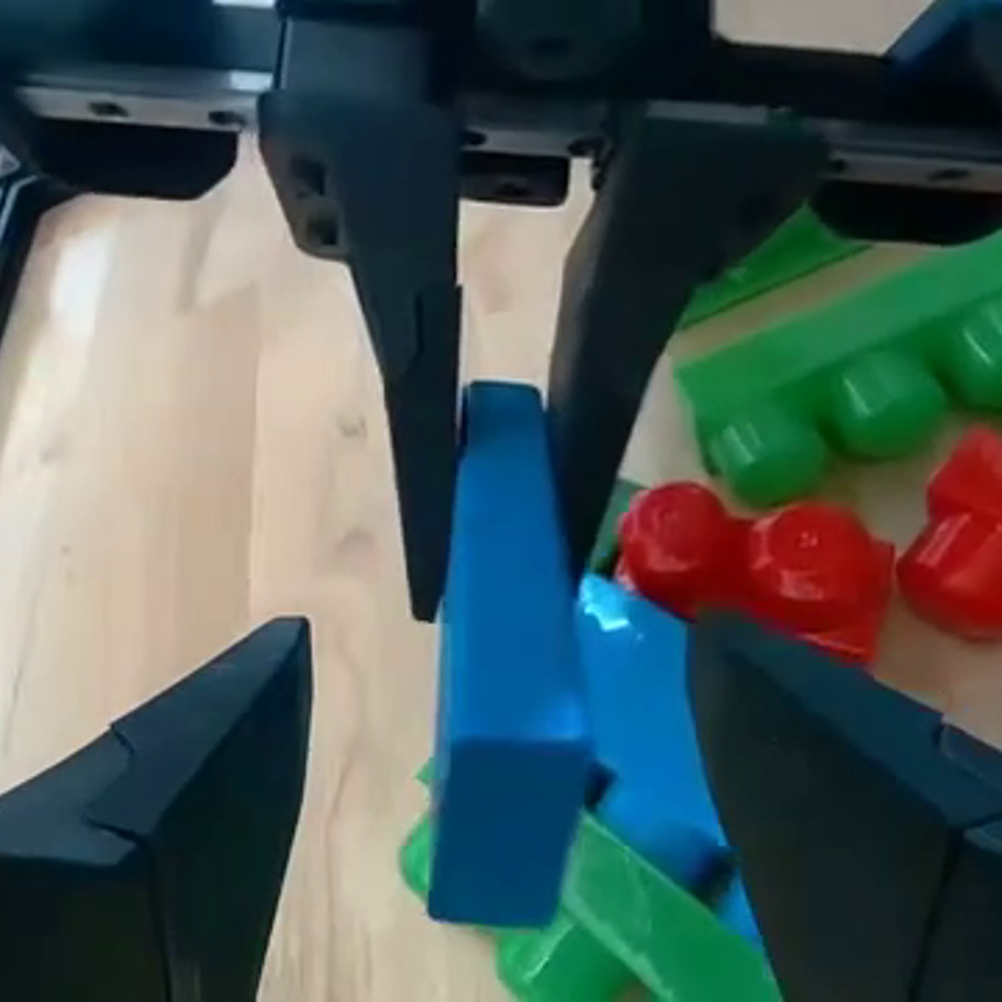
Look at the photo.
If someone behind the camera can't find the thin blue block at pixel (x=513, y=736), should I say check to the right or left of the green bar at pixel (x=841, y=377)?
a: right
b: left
b
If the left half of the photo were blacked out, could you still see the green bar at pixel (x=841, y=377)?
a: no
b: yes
b
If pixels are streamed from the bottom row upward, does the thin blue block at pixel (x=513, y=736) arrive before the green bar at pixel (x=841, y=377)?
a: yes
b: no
a
